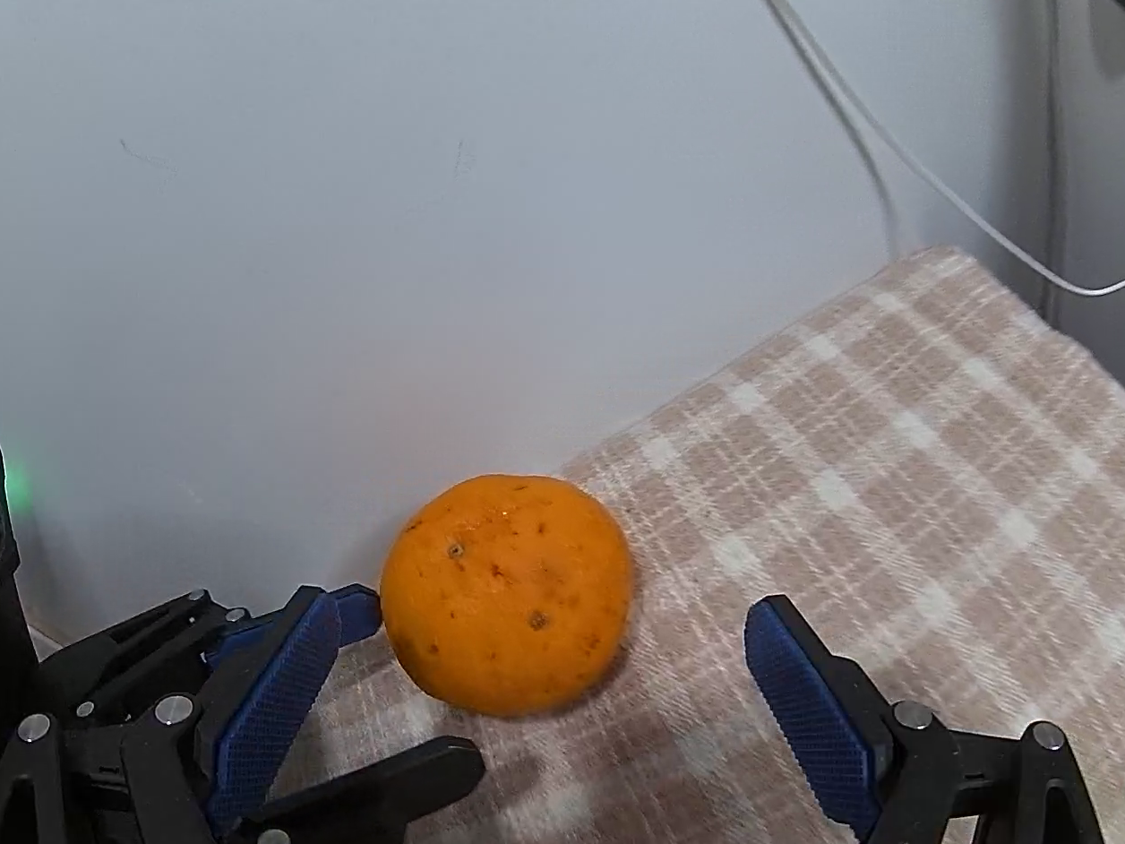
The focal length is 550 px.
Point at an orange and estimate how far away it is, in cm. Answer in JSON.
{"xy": [505, 590], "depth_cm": 12.9}
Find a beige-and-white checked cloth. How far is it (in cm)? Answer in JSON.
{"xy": [968, 509], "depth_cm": 12.6}
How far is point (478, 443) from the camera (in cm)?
19.5
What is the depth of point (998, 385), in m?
0.141
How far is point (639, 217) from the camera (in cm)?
16.1
